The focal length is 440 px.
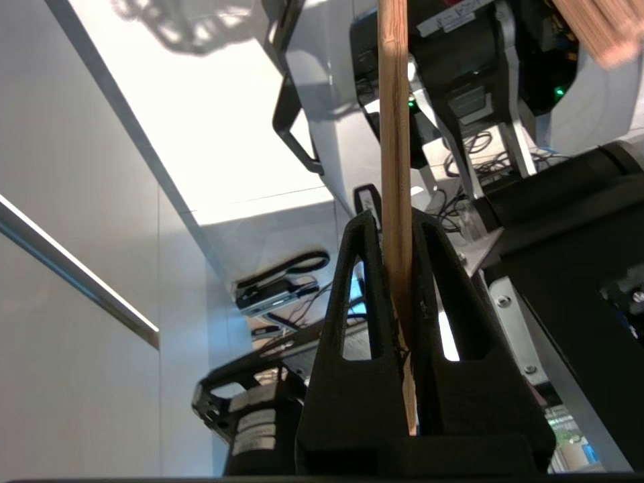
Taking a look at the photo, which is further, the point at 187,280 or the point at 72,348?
the point at 187,280

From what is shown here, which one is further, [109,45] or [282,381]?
[109,45]

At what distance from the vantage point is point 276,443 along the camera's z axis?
36.9 centimetres

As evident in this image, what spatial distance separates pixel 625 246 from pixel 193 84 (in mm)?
751

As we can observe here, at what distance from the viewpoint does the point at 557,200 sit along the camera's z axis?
15.04 inches

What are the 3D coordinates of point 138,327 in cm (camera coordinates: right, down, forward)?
(-27.0, 12.8, 66.6)

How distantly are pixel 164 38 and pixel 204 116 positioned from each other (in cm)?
16.7

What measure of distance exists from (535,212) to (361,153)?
36.2 centimetres

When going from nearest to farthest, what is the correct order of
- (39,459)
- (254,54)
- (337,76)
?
1. (39,459)
2. (337,76)
3. (254,54)

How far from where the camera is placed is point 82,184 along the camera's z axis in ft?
1.987

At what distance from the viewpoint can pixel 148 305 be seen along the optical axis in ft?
2.391

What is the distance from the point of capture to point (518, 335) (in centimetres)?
34.0

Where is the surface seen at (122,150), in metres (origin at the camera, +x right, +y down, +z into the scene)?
(-0.341, -0.156, 0.780)

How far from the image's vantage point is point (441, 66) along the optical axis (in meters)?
0.612

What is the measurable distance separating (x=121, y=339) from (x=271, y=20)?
21.44 inches

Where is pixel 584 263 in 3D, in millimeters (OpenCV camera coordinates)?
(190, 16, 299)

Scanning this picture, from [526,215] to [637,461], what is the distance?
0.780ft

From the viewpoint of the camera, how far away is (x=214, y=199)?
108.3cm

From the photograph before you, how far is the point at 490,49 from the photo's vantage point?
1.956 ft

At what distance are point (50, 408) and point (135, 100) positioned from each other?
0.579 m

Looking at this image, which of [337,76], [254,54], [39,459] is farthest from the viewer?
[254,54]

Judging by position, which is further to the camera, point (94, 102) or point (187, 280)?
point (187, 280)

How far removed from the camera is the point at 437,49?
589mm
